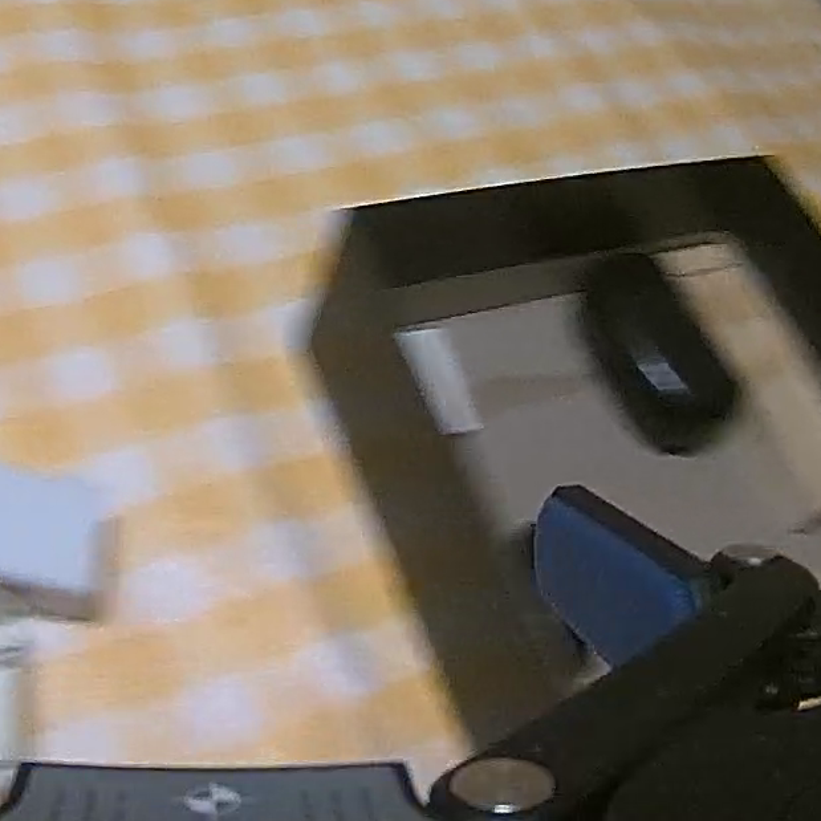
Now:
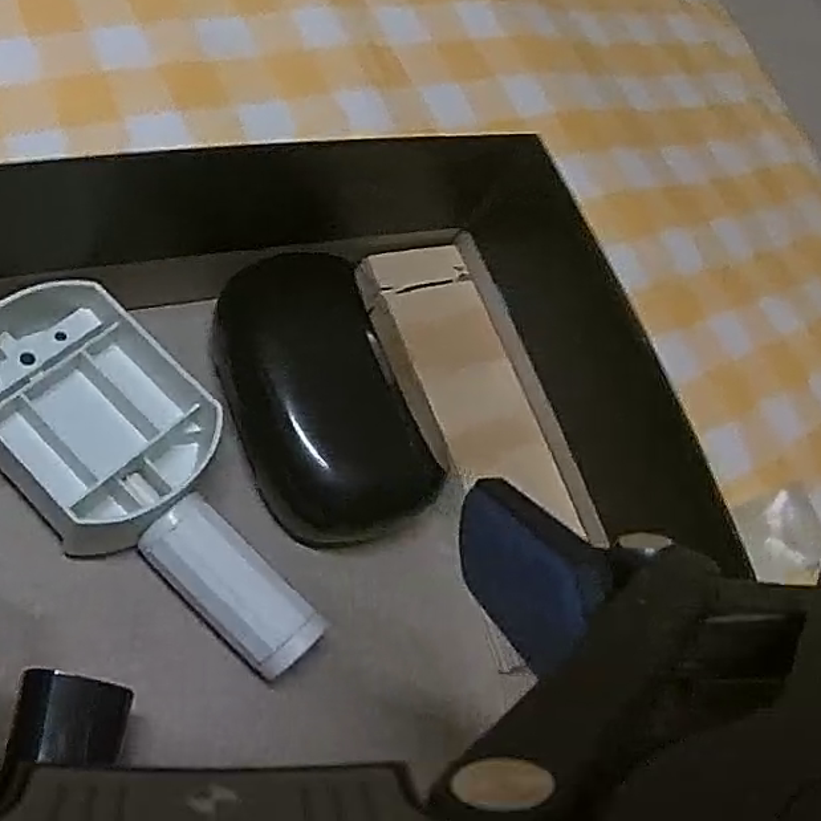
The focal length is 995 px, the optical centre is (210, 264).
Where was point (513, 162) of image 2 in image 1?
[755, 176]
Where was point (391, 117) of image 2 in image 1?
[646, 158]
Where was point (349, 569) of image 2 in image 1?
[688, 467]
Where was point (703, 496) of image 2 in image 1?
out of view
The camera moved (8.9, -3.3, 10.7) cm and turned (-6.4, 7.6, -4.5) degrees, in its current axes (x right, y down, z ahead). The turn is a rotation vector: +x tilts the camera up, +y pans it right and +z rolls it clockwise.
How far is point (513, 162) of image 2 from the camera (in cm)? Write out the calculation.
In image 1: (755, 176)
Lens distortion: too large to triangulate
Estimated depth ≈ 27.2 cm
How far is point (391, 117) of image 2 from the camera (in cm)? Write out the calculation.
In image 1: (646, 158)
Lens distortion: too large to triangulate
Estimated depth ≈ 35.0 cm
